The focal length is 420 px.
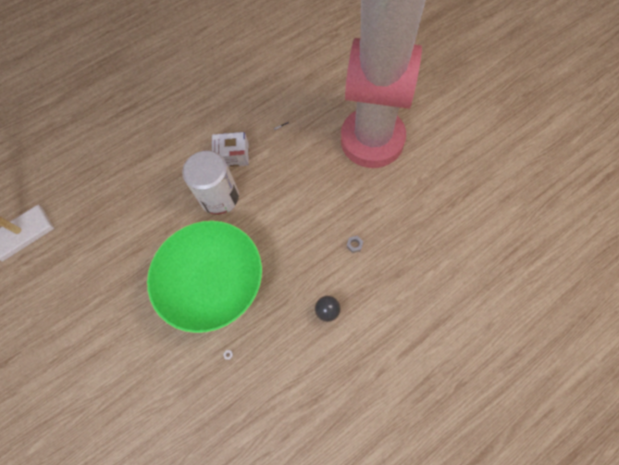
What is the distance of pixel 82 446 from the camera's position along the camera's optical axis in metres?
0.647

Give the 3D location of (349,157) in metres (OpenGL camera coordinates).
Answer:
(0.076, 0.145, -0.801)

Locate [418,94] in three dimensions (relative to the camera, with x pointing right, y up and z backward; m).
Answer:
(0.226, 0.286, -0.862)

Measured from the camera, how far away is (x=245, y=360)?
2.236ft

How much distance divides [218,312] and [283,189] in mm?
255

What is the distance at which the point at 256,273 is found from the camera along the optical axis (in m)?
0.693

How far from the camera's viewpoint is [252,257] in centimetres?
70.9

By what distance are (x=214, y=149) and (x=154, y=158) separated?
5.38 inches

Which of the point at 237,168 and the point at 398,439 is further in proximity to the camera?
the point at 237,168

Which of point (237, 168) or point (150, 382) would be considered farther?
point (237, 168)

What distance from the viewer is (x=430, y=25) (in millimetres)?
932

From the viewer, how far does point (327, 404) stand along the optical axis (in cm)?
65.1

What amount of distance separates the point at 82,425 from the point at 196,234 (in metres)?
0.340

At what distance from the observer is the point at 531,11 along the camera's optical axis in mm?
933

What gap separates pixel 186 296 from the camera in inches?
28.31

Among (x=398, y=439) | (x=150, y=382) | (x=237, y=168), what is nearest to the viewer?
(x=398, y=439)

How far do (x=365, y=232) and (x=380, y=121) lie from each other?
0.194m

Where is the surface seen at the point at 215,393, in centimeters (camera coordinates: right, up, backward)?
(-14.9, -25.2, -66.6)

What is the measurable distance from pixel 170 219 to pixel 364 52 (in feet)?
1.498

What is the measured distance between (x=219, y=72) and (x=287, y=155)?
264mm

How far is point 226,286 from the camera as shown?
725 millimetres

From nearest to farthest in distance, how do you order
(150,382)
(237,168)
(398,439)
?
(398,439) < (150,382) < (237,168)
